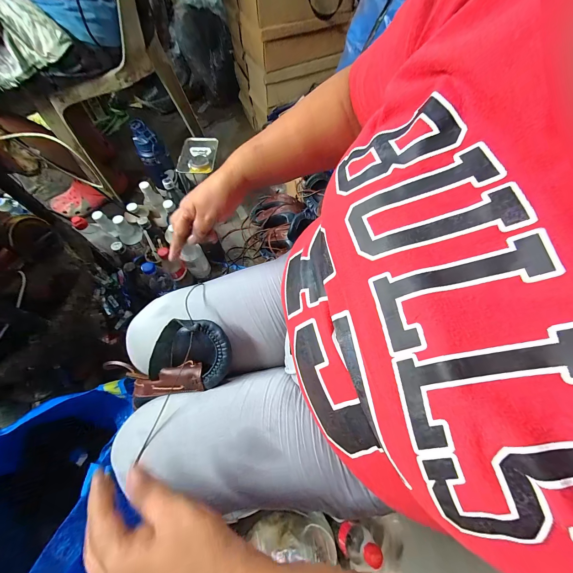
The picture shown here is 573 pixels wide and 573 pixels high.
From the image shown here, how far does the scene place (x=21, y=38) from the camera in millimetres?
563

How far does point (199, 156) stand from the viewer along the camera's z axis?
2.588 ft

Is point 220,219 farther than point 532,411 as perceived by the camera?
Yes

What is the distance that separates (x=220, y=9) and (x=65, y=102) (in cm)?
77.2

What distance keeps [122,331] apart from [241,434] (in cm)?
62.5

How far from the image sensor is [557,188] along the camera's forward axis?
11.4 centimetres

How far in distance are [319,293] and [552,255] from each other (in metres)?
0.143

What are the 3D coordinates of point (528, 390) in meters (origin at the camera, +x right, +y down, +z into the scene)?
(0.105, 0.045, 0.112)

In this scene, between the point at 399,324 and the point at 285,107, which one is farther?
the point at 285,107

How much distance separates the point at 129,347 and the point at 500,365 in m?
0.406

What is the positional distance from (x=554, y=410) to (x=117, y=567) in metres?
0.270

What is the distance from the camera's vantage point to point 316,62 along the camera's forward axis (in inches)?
34.23

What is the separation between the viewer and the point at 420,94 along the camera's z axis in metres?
0.162

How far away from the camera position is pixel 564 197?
0.370 ft

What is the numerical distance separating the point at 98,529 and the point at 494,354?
28.6 cm

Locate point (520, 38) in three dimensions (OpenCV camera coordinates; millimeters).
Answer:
(103, -109, 114)

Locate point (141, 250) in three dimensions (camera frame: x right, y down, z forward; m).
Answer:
(-0.448, -0.111, 0.802)

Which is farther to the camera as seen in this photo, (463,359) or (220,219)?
(220,219)

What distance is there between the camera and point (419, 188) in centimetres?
15.0

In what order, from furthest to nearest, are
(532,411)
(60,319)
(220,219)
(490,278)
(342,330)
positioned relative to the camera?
(60,319) → (220,219) → (342,330) → (490,278) → (532,411)

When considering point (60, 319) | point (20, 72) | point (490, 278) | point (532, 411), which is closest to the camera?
point (532, 411)

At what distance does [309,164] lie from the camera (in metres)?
0.345

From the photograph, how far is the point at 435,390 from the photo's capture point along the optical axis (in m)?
0.129
